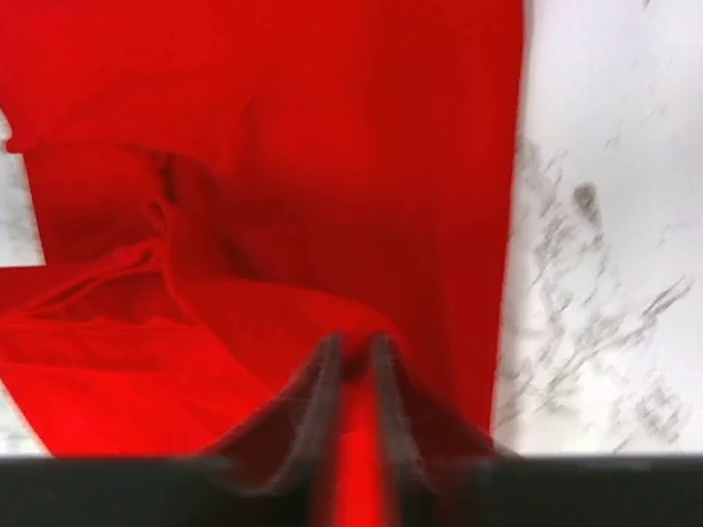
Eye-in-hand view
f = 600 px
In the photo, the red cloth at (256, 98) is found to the left of the gripper.
